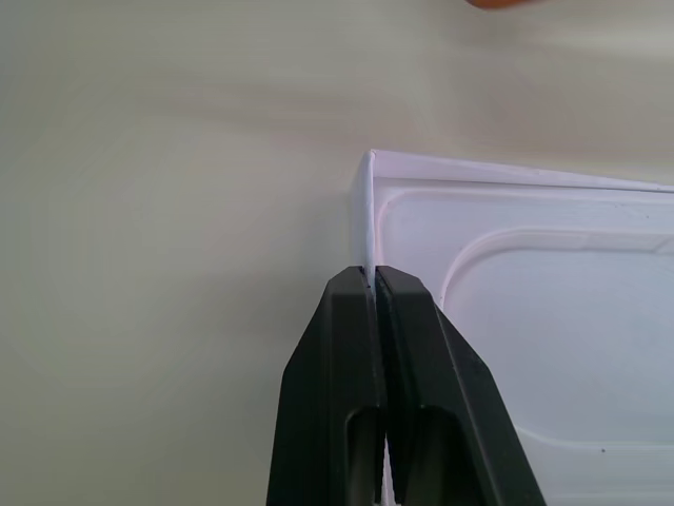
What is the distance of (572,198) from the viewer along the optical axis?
0.418 feet

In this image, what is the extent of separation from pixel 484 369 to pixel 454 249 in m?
0.054

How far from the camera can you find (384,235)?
0.373 feet

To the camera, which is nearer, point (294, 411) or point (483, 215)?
point (294, 411)

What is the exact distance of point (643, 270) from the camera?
0.123 metres

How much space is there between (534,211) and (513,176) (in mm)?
13

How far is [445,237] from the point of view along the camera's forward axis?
4.53 inches

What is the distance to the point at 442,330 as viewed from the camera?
6.8 centimetres

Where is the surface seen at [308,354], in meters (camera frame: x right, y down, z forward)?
(-0.004, 0.016, 0.066)

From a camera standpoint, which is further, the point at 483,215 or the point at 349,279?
the point at 483,215

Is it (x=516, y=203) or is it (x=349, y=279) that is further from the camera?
(x=516, y=203)

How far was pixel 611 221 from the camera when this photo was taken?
0.126 m

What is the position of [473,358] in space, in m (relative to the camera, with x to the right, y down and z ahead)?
(0.022, 0.017, 0.066)

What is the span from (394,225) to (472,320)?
0.108 feet

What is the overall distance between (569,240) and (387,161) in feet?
0.194

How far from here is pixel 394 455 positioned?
6.4 cm

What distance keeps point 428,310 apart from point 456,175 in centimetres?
6.5

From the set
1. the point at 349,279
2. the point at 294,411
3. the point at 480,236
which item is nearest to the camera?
the point at 294,411

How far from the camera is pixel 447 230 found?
0.116 m

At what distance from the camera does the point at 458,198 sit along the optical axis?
0.121 m

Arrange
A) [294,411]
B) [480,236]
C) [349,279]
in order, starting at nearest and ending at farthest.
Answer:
[294,411] → [349,279] → [480,236]

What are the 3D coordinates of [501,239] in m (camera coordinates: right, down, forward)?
(0.048, -0.004, 0.118)

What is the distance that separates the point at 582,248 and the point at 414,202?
0.053m
